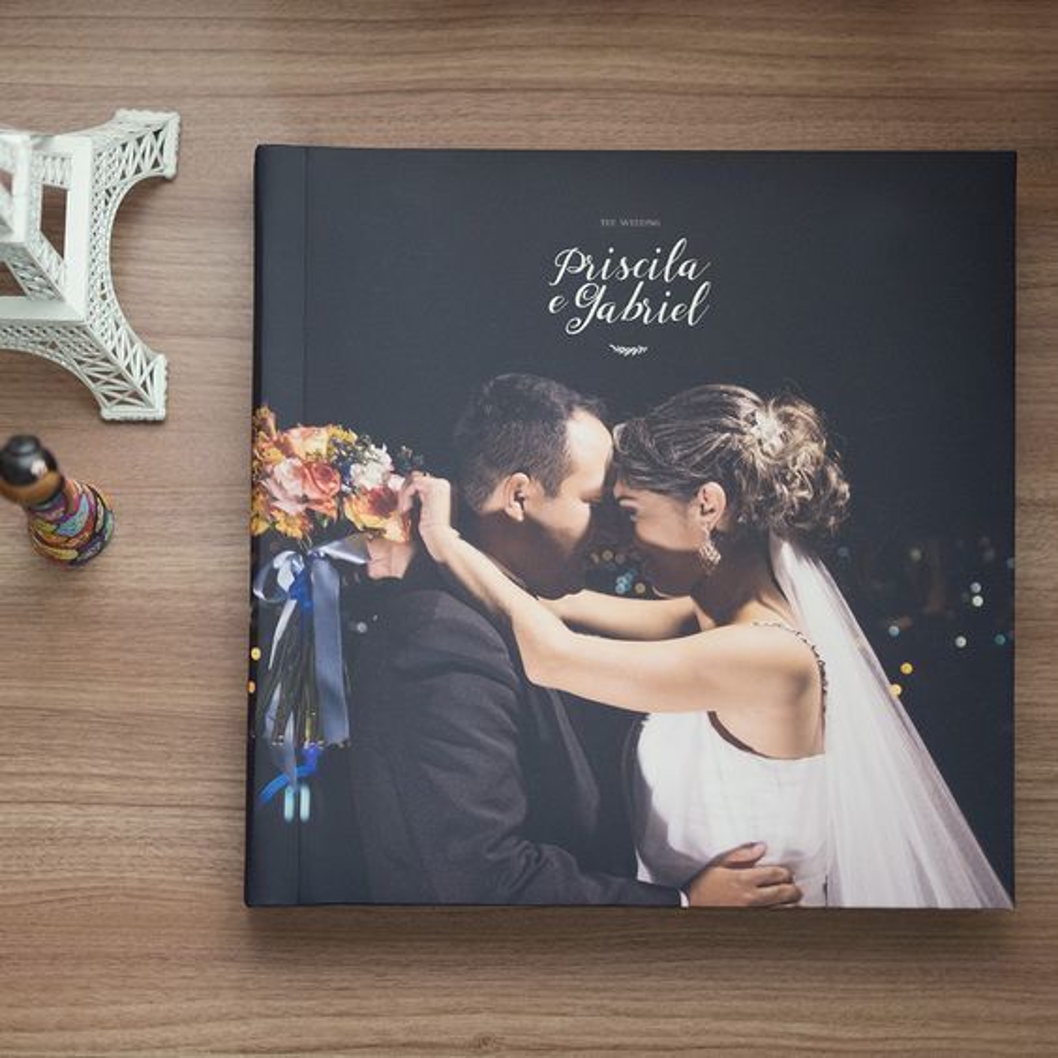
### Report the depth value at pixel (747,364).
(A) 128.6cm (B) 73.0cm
(B)

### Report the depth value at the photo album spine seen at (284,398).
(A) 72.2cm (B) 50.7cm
(A)

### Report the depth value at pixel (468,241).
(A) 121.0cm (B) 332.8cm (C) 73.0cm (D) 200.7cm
(C)

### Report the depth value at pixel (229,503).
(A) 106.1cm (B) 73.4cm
(B)

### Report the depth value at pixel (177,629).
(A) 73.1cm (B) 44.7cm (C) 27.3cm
(A)

